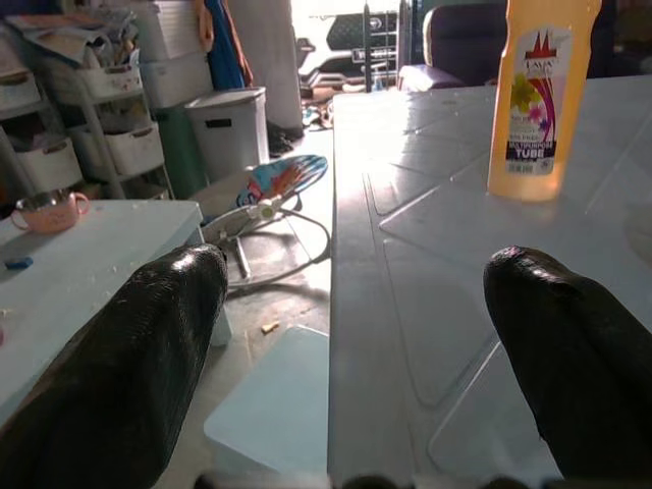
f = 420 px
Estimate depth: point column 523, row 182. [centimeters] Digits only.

30.7

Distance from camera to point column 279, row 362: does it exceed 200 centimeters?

No

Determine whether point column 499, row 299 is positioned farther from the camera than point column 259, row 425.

No

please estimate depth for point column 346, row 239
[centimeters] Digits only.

27.7

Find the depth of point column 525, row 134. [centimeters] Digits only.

29.2

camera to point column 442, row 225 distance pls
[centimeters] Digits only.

28.7

